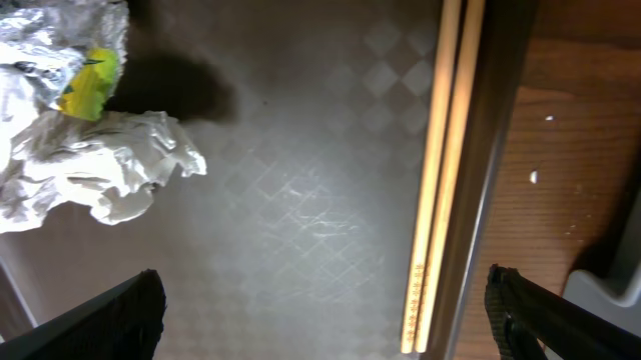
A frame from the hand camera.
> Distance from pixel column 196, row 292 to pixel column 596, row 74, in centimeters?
Around 24.2 centimeters, point to point.
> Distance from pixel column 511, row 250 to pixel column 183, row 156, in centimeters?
Around 17.7 centimeters, point to point.
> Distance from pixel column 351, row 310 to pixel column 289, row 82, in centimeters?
Around 14.3 centimeters, point to point.
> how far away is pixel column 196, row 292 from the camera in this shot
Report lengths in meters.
About 0.208 meters.
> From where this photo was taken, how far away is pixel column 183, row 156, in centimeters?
12.8 centimeters or so.
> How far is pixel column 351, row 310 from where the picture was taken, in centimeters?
20.5 centimeters or so.
